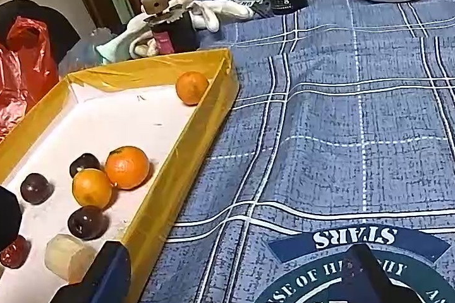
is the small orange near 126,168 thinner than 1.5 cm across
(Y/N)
N
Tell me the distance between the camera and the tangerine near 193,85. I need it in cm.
Somewhere near 37.2 cm.
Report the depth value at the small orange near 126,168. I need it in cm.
It's about 29.7 cm away.
